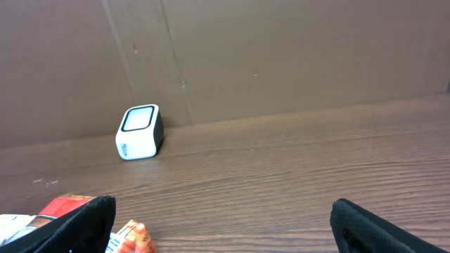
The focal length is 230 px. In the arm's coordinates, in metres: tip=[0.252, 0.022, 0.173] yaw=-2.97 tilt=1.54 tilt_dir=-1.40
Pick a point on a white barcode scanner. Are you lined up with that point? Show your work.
White barcode scanner: at (139, 135)
Going straight down, the gripper lands: below the image
Error right in the image: about -0.211 m
Error up in the image: about 0.373 m
Image right, in the arm's axes = (cos(yaw), sin(yaw)) = (cos(-2.97), sin(-2.97)) = (-0.985, -0.171)
Image up, in the arm's axes = (-sin(yaw), cos(yaw)) = (0.171, -0.985)
Move = error right * image right + error up * image up = -0.211 * (-0.985, -0.171) + 0.373 * (0.171, -0.985) = (0.272, -0.331) m
New position = tip + move = (0.252, 0.022) + (0.272, -0.331) = (0.524, -0.309) m
Length of the move = sqrt(0.272^2 + (-0.331)^2) = 0.428 m
Lined up (within 0.02 m)? 0.428 >= 0.02, so no
